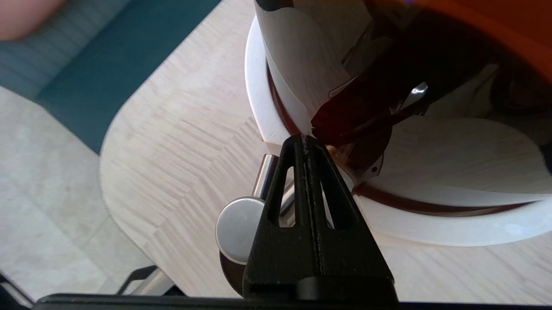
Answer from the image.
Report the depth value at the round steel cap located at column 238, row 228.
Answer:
roughly 13.0 centimeters
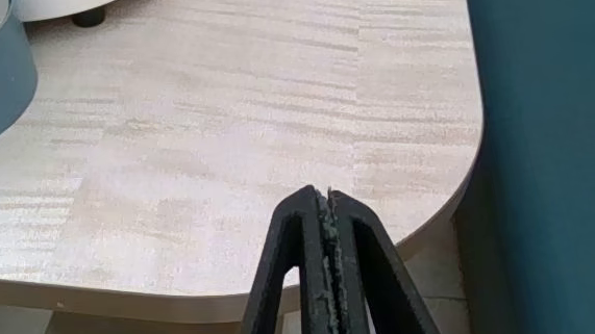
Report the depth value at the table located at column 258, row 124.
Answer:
roughly 35.2 centimeters
